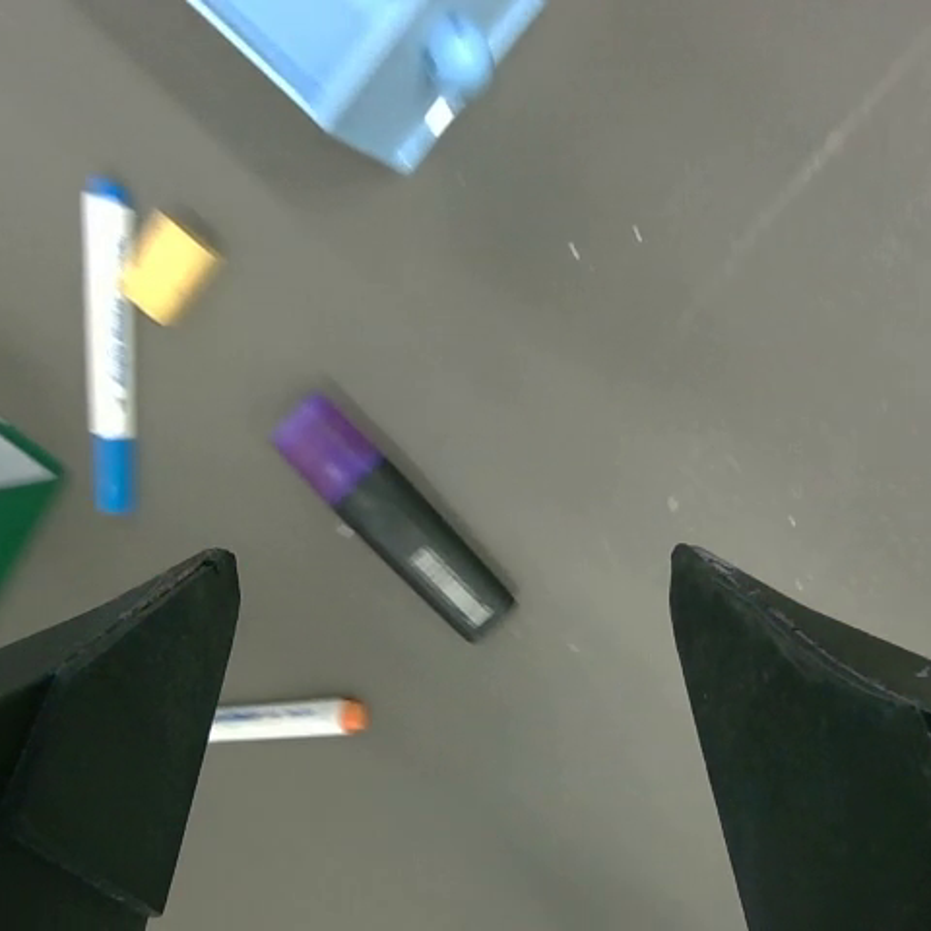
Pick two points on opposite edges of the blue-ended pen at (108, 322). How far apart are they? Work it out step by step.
Real size ≈ 12.4 cm
Edges: (107, 179), (110, 512)
Size in the image = √((110 − 107)² + (512 − 179)²) = 333 px
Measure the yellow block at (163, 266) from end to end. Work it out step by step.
Real size ≈ 3.2 cm
Edges: (136, 304), (188, 234)
Size in the image = √((188 − 136)² + (304 − 234)²) = 87 px
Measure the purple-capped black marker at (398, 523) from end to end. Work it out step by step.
Real size ≈ 10.3 cm
Edges: (289, 414), (495, 620)
Size in the image = √((495 − 289)² + (620 − 414)²) = 291 px
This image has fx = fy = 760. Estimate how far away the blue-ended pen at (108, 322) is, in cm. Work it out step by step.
Distance = focal length × real size ÷ size in the image = 760 × 12.4 ÷ 333 = 28.3 cm
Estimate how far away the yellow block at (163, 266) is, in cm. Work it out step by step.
Distance = focal length × real size ÷ size in the image = 760 × 3.2 ÷ 87 = 28.0 cm
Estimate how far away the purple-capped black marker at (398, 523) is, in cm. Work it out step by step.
Distance = focal length × real size ÷ size in the image = 760 × 10.3 ÷ 291 = 26.9 cm
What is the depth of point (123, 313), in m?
0.283
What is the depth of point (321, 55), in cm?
25.4
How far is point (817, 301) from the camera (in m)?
0.244
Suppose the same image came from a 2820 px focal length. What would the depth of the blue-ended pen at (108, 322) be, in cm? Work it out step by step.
Distance = focal length × real size ÷ size in the image = 2820 × 12.4 ÷ 333 = 105.0 cm
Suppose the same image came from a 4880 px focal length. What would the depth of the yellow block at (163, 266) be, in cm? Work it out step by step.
Distance = focal length × real size ÷ size in the image = 4880 × 3.2 ÷ 87 = 179.5 cm
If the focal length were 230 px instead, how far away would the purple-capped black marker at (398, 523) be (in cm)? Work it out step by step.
Distance = focal length × real size ÷ size in the image = 230 × 10.3 ÷ 291 = 8.1 cm
